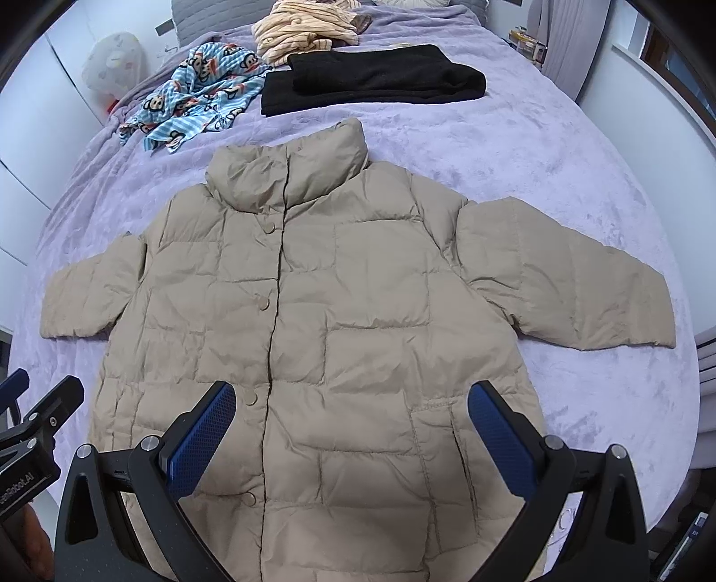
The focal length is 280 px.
What's the camera's distance to the surface at (356, 206) in cm? Round it. Answer in JSON. -> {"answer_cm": 31}
What's the camera's distance to the surface at (404, 185) in cm? Round it. Answer in JSON. -> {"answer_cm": 31}
What's the camera's distance to the surface at (505, 491) in cm? Round it. Answer in JSON. -> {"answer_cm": 17}
What's the camera's distance to the surface at (534, 325) in cm? Round it. Answer in JSON. -> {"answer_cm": 23}
What's the camera's distance to the surface at (393, 432) in cm? Round it. Answer in JSON. -> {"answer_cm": 22}
